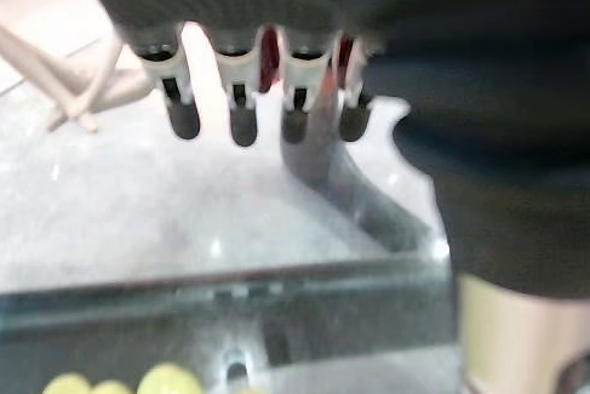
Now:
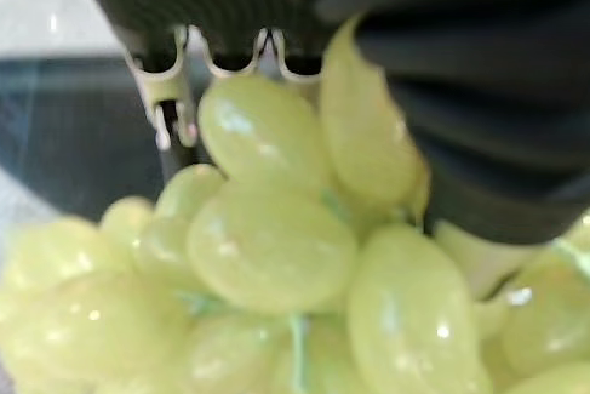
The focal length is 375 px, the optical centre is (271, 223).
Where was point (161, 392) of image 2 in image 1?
out of view
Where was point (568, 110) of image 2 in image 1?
on the gripper
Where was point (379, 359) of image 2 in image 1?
out of view
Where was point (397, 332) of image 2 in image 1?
out of view
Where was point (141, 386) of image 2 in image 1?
out of view
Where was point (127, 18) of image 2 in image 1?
on the gripper
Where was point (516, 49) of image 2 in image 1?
on the gripper
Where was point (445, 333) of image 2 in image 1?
out of view
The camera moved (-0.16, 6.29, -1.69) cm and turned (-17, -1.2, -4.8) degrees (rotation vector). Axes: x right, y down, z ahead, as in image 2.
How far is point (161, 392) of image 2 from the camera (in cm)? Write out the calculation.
Same point in image 1: out of view, so can't triangulate
Estimated depth ~ 9.3 cm
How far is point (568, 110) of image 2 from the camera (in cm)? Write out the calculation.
Same point in image 1: it moves with the camera, so can't triangulate
Estimated depth ~ 4.0 cm
